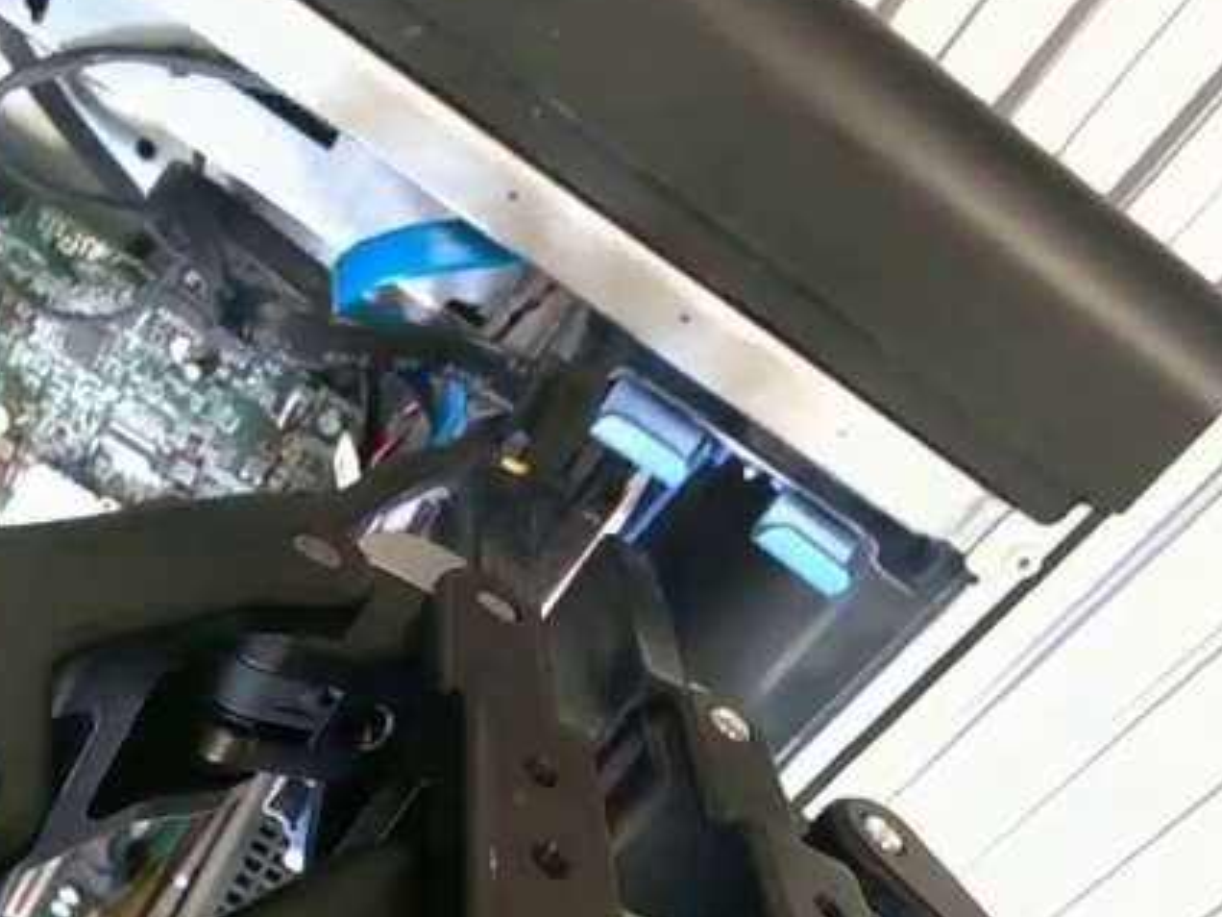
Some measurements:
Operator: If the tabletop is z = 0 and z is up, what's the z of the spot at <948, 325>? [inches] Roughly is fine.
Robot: 6
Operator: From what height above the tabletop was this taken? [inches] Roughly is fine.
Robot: 13
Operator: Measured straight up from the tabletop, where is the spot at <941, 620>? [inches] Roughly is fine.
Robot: 6
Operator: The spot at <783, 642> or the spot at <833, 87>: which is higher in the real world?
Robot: spot at <833, 87>
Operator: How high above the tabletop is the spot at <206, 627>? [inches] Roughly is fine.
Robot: 9
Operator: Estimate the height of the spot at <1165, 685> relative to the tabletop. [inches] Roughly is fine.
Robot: 0
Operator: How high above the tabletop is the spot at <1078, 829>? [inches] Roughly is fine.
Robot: 0
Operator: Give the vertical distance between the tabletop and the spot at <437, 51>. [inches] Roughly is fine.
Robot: 6
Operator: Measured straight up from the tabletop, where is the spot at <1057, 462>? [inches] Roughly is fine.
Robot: 6
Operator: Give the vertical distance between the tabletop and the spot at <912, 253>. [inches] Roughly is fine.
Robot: 6
